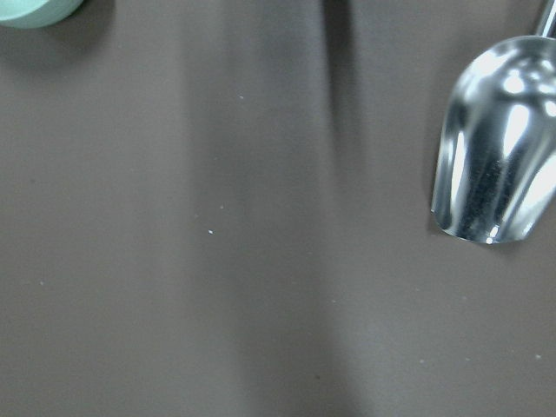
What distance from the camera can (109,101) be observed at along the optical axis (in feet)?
1.181

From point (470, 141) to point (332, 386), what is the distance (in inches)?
8.60

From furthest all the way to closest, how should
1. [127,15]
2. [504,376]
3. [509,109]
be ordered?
1. [127,15]
2. [504,376]
3. [509,109]

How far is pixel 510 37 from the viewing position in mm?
313

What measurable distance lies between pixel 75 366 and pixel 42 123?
22.3 centimetres

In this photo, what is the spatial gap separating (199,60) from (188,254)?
0.169 meters

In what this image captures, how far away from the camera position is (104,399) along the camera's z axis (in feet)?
1.163

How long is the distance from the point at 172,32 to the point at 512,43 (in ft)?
0.888

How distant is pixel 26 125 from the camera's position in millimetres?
372

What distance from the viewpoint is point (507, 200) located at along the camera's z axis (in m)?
0.292

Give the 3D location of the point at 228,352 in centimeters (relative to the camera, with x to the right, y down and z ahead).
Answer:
(-4.3, 12.3, 33.9)

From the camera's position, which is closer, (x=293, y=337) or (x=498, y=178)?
(x=498, y=178)

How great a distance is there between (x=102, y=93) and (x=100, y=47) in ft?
0.138

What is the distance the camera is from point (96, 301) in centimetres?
35.8

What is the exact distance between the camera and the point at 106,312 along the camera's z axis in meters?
0.356

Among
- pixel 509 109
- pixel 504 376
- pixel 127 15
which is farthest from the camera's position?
pixel 127 15

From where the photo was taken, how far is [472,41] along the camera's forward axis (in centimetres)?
31.7

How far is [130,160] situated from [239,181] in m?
0.101

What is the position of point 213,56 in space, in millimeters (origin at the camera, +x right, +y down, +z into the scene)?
(-57, -131, 347)

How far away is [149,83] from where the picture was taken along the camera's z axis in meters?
0.355

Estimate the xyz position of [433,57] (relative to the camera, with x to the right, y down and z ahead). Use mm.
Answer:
(124, -119, 320)
